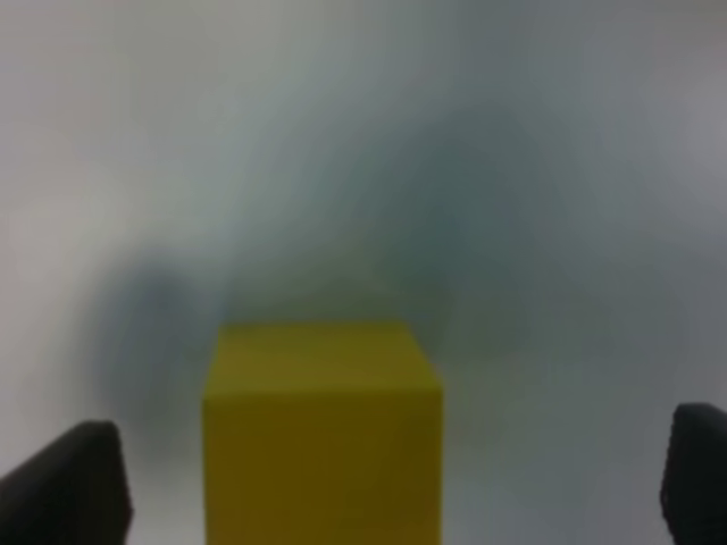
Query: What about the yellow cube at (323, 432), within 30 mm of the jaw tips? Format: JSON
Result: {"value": true}
